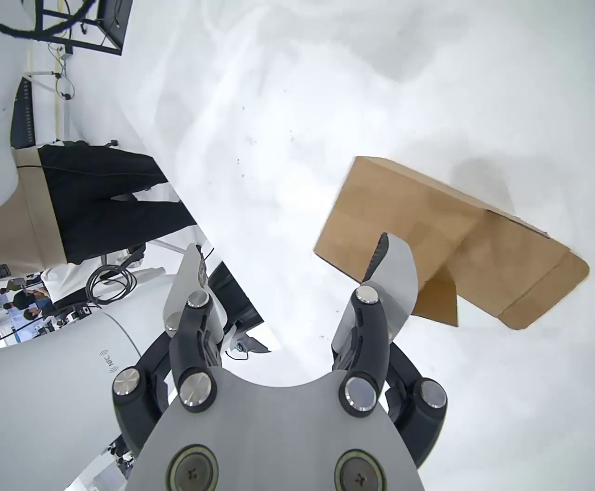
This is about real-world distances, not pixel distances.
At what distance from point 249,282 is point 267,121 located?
0.250 metres

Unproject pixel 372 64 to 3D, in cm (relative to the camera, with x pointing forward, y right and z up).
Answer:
(18.4, 7.9, 15.7)

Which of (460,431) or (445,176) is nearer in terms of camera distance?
(445,176)

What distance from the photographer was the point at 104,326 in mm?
367

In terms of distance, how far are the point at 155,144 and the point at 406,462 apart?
520mm

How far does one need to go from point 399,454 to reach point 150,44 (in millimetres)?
530

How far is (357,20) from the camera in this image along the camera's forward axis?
178mm

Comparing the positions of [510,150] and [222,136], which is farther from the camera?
[222,136]

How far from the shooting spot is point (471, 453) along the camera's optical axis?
0.758ft

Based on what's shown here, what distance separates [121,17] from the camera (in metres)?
1.094

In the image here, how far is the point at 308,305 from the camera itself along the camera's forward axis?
0.319m

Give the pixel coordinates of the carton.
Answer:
[418,219]

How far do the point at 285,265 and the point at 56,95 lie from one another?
324.1 centimetres

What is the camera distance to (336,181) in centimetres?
23.8

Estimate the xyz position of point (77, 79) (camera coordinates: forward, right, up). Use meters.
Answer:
(1.803, -1.780, 1.428)

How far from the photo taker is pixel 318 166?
0.804ft

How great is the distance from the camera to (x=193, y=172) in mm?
380

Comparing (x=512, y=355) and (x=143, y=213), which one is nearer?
(x=512, y=355)
